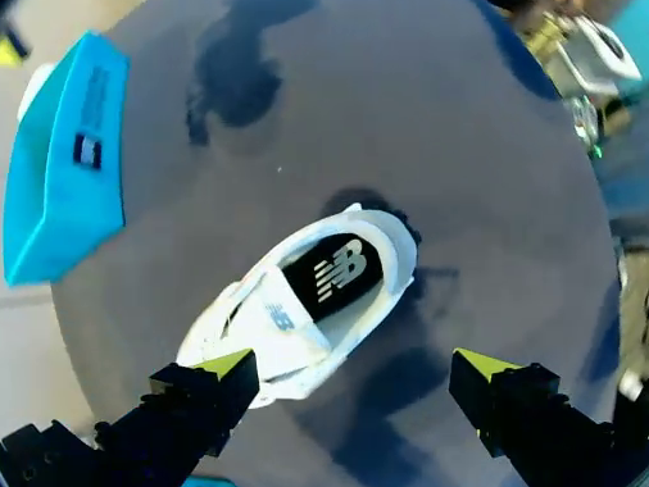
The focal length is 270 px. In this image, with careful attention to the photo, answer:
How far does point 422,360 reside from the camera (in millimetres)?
251

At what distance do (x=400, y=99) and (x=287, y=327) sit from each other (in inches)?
10.26

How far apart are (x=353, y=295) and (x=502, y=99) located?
298 mm

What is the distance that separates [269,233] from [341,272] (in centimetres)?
9.5

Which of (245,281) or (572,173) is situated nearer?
(245,281)

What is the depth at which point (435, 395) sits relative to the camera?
0.810 feet

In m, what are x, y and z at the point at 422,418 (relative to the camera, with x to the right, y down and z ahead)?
(0.106, 0.200, 0.247)

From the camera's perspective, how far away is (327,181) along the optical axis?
0.894ft

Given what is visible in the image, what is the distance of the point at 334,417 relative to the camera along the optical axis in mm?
261

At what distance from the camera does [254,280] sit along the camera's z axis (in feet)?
0.60

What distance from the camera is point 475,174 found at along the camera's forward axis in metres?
0.25

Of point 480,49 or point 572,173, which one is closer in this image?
point 572,173

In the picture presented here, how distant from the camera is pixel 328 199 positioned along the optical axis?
10.69 inches

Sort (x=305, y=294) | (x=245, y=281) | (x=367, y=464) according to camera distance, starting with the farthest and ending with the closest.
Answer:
1. (x=367, y=464)
2. (x=305, y=294)
3. (x=245, y=281)

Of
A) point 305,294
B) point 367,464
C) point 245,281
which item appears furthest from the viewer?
point 367,464

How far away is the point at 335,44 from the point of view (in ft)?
0.92

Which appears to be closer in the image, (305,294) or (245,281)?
(245,281)

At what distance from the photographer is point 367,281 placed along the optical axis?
0.727 feet

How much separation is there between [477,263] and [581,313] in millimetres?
185

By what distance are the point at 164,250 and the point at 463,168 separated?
36.0 centimetres

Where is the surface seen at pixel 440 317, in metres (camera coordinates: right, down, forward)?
(0.117, 0.075, 0.251)

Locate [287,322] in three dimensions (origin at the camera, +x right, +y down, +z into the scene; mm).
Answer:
(-25, 52, 174)

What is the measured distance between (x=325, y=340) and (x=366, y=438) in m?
0.19
